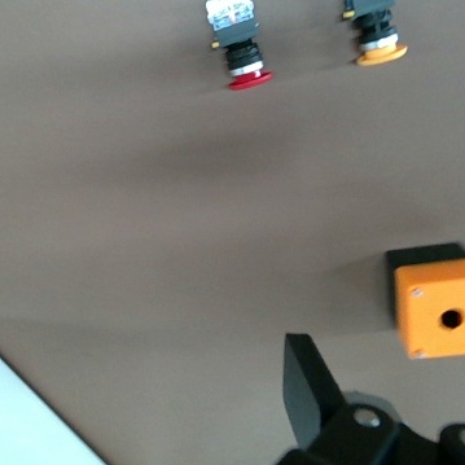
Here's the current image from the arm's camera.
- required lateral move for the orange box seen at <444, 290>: Right.
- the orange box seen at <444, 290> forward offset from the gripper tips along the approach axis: 10 inches.
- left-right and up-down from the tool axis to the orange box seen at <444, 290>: 10 inches right, 3 inches down.
